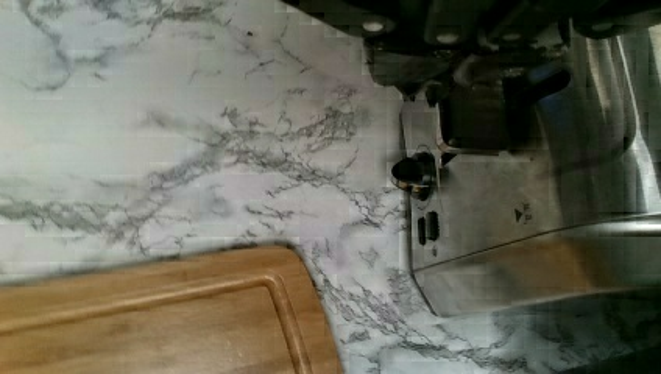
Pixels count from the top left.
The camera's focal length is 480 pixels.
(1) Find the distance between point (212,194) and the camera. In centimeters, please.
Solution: Somewhere near 31.1cm.
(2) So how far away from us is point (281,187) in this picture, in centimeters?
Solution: Estimated at 32.0cm.
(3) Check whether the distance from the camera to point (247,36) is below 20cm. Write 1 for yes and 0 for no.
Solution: 0
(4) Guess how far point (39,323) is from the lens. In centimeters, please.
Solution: Close to 25.5cm.
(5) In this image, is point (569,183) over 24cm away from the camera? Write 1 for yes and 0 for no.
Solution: 0
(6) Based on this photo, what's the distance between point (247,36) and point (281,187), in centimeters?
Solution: 11.5cm
